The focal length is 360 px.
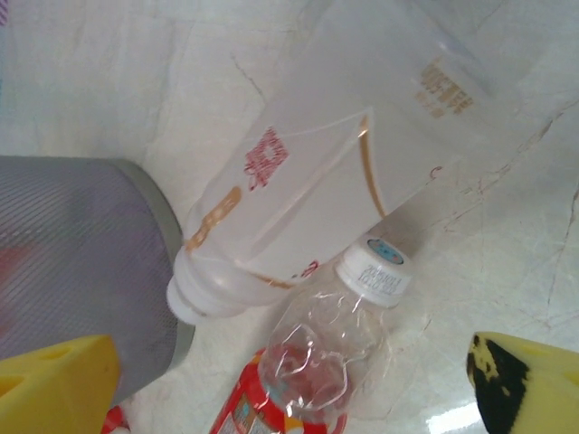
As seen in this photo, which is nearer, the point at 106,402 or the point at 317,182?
the point at 106,402

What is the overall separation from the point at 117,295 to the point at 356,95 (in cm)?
21.7

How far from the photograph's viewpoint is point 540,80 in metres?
0.124

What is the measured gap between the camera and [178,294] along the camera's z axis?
0.199 meters

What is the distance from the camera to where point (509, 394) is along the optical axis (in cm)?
7.6

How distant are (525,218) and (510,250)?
0.046 feet

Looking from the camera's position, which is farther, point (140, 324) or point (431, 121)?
point (140, 324)

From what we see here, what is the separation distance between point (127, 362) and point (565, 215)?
268 millimetres

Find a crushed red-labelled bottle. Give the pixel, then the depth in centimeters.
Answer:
(261,172), 13.2 centimeters

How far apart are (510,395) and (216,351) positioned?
237 millimetres

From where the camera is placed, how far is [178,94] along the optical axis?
257 millimetres

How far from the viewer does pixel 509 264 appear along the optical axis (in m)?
0.139

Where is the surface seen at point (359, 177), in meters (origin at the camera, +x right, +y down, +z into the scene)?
(0.024, -0.013, 0.114)

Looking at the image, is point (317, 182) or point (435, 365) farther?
point (435, 365)

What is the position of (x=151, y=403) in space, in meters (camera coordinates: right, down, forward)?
(-0.141, 0.195, 0.371)

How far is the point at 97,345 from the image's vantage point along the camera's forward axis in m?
0.084

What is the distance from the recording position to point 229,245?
14.9cm

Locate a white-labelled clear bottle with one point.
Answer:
(344,172)

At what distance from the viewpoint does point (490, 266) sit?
143 mm
